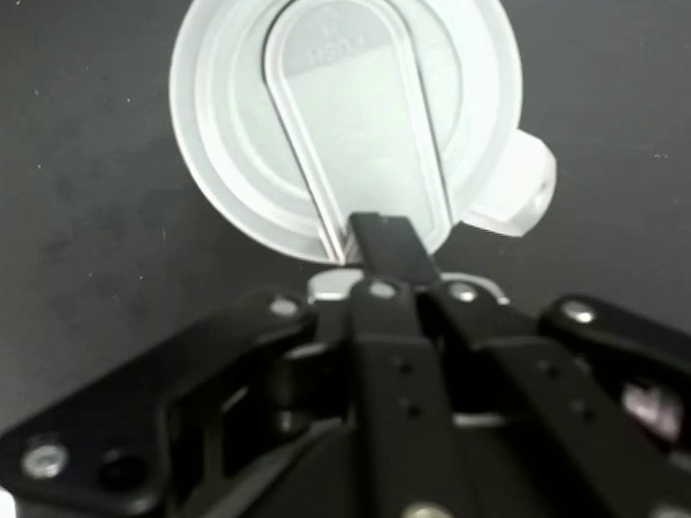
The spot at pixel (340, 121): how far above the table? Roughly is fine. ~24 cm
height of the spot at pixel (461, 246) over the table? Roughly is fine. ~0 cm
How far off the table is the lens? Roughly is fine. ~41 cm
